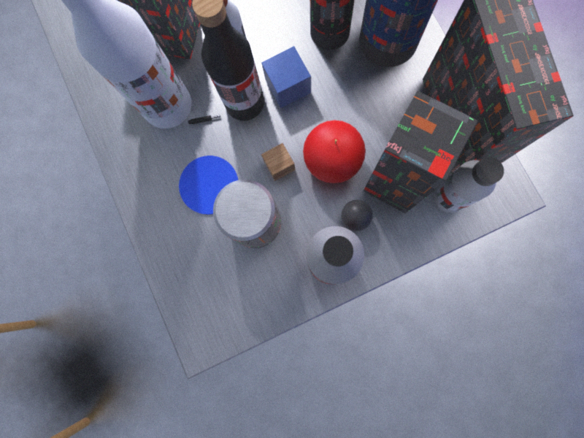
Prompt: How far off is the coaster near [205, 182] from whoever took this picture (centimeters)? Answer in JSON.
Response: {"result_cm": 63.5}

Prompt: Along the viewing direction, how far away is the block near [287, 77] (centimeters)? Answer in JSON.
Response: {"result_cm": 60.2}

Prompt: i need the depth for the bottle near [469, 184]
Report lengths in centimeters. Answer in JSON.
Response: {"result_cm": 50.6}

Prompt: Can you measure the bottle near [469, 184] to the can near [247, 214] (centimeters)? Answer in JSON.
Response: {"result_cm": 25.9}

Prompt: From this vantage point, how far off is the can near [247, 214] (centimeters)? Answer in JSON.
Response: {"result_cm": 51.7}

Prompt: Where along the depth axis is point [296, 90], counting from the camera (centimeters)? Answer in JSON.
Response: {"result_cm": 61.9}

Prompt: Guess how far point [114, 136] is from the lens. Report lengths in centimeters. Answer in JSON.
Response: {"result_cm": 65.7}

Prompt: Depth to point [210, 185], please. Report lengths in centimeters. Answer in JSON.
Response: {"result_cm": 63.4}

